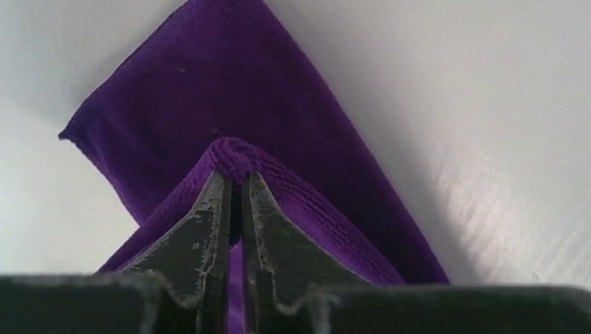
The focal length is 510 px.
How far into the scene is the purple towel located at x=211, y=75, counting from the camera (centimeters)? ~21.8 centimeters
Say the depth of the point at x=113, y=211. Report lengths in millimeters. ~304 millimeters
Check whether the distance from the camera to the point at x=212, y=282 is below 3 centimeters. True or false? False
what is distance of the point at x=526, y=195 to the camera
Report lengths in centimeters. ~19.5 centimeters
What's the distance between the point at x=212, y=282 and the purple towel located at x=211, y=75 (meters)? ~0.155 meters
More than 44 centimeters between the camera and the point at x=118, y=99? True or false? False
